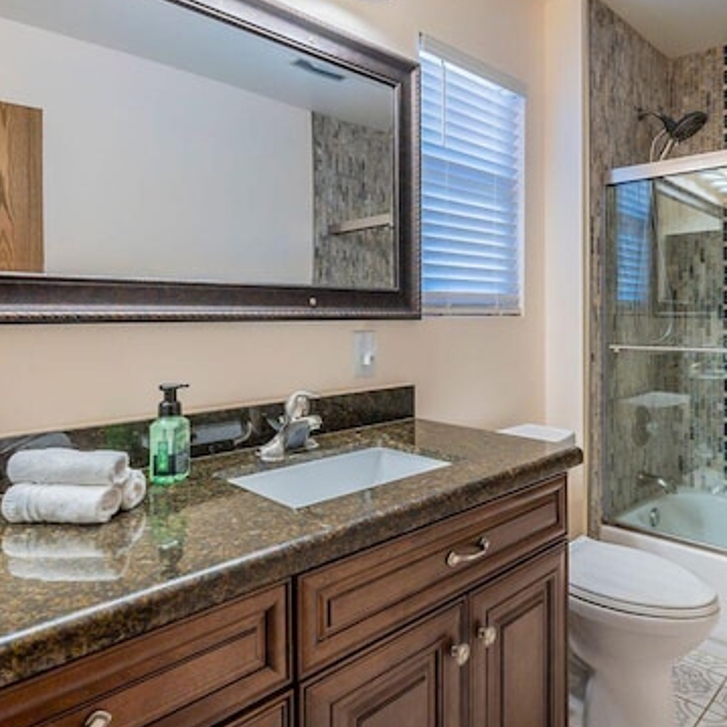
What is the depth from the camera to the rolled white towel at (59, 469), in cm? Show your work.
Opposite edges: (6, 464), (129, 467)
Real size parallel to the image plane ≈ 19.3 cm
Size in the image = √((129 − 6)² + (467 − 464)²) = 123 px
Focal length ≈ 590 px
Depth = focal length × real size ÷ size in the image = 590 × 19.3 ÷ 123 = 92.6 cm
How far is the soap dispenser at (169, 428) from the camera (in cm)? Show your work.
Opposite edges: (169, 383), (169, 485)
Real size parallel to the image plane ≈ 19.1 cm
Size in the image = 485 − 383 = 102 px
Depth = focal length × real size ÷ size in the image = 590 × 19.1 ÷ 102 = 110.5 cm
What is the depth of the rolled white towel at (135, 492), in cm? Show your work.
Opposite edges: (131, 469), (129, 511)
Real size parallel to the image plane ≈ 6.8 cm
Size in the image = √((131 − 129)² + (511 − 469)²) = 42 px
Depth = focal length × real size ÷ size in the image = 590 × 6.8 ÷ 42 = 95.5 cm
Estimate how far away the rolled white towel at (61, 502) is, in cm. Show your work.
Opposite edges: (0, 503), (120, 505)
Real size parallel to the image plane ≈ 18.0 cm
Size in the image = √((120 − 0)² + (505 − 503)²) = 120 px
Depth = focal length × real size ÷ size in the image = 590 × 18.0 ÷ 120 = 88.5 cm
